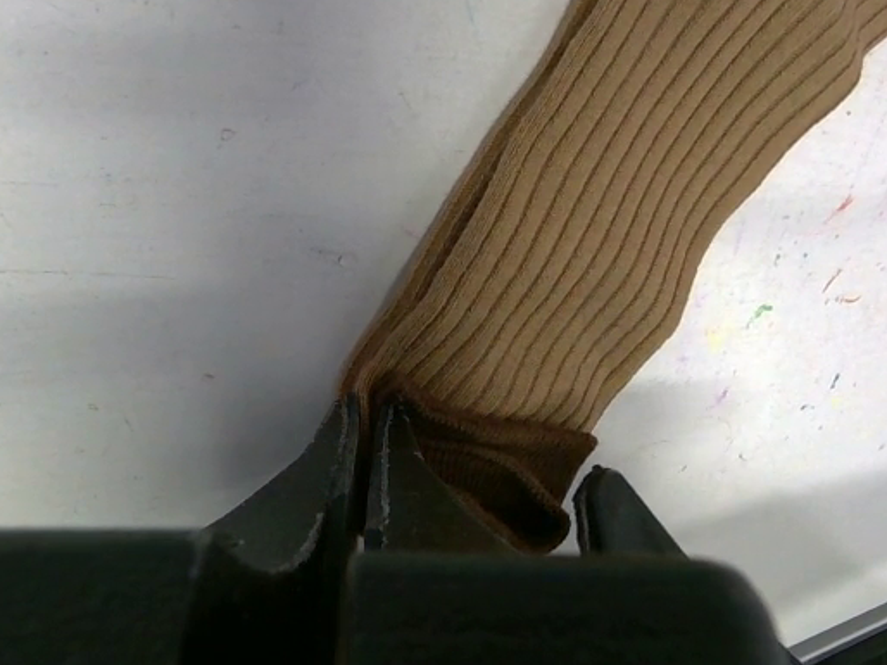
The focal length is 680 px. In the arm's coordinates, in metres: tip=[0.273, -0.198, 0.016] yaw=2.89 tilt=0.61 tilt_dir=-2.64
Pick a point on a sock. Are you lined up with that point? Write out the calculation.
Sock: at (711, 35)
Going straight down, the gripper lands at: (357, 397)
Offset right in the image ~ 0.085 m
Offset up in the image ~ 0.076 m
Image right, in the arm's axes = (cos(yaw), sin(yaw)) = (cos(2.89), sin(2.89)) = (-0.969, 0.249)
Image up, in the arm's axes = (-sin(yaw), cos(yaw)) = (-0.249, -0.969)
Move = offset right * image right + offset up * image up = 0.085 * (-0.969, 0.249) + 0.076 * (-0.249, -0.969) = (-0.101, -0.052) m
New position = tip + move = (0.273, -0.198) + (-0.101, -0.052) = (0.172, -0.250) m
Length of the move = sqrt((-0.101)**2 + (-0.052)**2) = 0.114 m
Lined up (within 0.02 m)? 0.114 >= 0.02, so no
